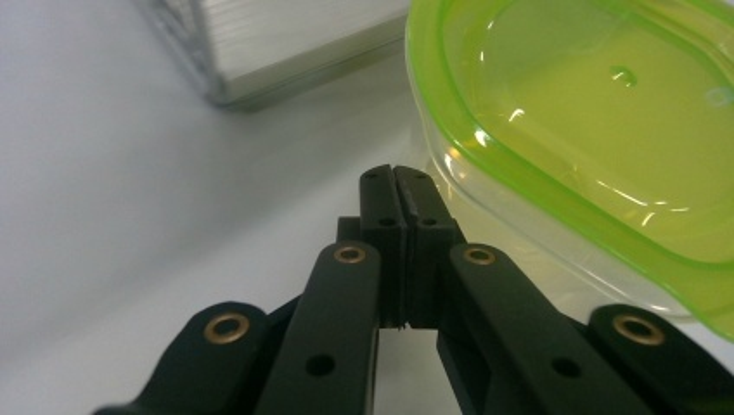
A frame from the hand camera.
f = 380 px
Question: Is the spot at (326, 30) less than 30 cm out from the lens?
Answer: yes

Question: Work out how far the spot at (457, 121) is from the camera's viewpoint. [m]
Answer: That's 0.139 m.

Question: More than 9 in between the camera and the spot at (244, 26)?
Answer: no

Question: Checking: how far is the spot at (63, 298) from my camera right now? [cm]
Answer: Its depth is about 9.9 cm.

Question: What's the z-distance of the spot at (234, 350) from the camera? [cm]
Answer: The camera is 5.6 cm from the spot at (234, 350).

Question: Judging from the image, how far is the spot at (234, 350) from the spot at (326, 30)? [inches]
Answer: 4.8 in

